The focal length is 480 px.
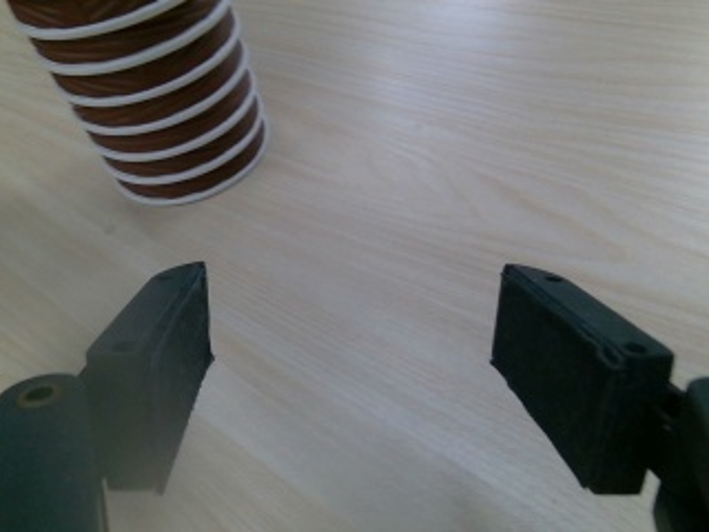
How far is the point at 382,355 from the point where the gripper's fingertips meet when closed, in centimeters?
6.5

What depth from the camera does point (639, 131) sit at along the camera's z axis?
0.750 ft

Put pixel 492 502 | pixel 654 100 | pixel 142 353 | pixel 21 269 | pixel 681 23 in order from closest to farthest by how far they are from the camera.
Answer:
pixel 142 353, pixel 492 502, pixel 21 269, pixel 654 100, pixel 681 23

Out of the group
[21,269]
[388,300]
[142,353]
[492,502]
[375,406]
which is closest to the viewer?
[142,353]

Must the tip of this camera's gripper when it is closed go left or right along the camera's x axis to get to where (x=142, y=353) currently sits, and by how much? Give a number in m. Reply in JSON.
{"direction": "left", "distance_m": 0.028}

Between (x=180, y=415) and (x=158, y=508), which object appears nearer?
(x=180, y=415)

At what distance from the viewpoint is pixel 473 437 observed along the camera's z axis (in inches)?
5.99

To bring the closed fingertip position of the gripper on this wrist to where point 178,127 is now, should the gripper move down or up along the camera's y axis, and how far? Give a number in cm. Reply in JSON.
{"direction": "up", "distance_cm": 6.6}

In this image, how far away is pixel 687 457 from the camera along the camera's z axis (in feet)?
0.218

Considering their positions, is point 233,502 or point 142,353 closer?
point 142,353

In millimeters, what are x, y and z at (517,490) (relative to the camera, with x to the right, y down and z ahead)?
(46, 64, 142)

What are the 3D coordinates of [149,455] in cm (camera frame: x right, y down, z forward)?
(-3.0, 2.8, 6.9)

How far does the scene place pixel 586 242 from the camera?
0.636 ft

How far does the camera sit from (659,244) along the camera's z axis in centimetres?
19.0

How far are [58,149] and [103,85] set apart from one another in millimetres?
122

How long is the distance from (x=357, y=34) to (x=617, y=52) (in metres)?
0.149

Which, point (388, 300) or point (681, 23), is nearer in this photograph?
point (388, 300)

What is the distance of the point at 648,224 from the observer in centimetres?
19.6

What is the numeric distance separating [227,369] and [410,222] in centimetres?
9.7

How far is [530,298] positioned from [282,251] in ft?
0.431

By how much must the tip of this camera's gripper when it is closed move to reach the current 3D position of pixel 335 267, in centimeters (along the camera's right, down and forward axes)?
(-0.6, -0.6, 8.6)

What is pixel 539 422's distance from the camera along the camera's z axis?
92mm

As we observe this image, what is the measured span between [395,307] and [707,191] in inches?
5.27

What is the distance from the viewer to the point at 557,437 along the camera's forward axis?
0.086 meters

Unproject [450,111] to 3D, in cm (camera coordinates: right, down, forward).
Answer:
(4.9, -7.9, 25.3)

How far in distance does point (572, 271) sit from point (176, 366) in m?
0.155

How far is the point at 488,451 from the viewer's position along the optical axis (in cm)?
14.9
